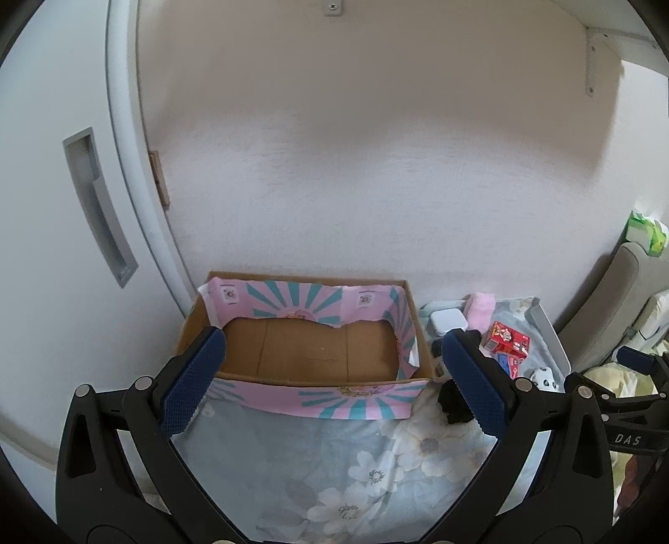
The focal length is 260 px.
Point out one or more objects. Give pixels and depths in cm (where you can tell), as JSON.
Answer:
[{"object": "empty cardboard box", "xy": [310, 356], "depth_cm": 38.1}, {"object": "white door", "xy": [63, 209]}]

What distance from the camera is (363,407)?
0.306m

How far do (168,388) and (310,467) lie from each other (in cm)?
28.7

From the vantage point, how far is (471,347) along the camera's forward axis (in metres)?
0.079

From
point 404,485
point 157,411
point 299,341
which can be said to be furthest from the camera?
point 299,341

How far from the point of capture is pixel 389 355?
38.1 cm

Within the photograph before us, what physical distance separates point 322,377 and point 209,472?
22.1 centimetres

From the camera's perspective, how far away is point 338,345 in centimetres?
39.9

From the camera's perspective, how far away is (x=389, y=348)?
0.393 m

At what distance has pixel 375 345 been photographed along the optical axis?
39.7 cm

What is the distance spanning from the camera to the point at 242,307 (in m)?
0.411

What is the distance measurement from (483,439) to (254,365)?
14.42 inches

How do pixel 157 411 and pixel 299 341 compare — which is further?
pixel 299 341

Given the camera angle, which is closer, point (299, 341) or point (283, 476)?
point (283, 476)

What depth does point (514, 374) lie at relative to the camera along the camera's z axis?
1.077 feet

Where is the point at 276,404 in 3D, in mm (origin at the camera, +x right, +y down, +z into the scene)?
(-77, 178, 300)

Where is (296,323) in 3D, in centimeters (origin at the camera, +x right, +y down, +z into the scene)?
(-6.7, 9.1, 43.1)

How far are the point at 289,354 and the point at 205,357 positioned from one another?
321mm
